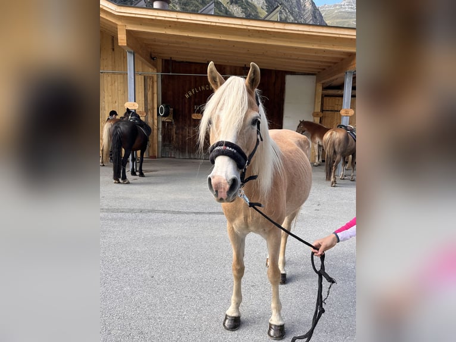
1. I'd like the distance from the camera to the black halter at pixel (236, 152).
2.04m
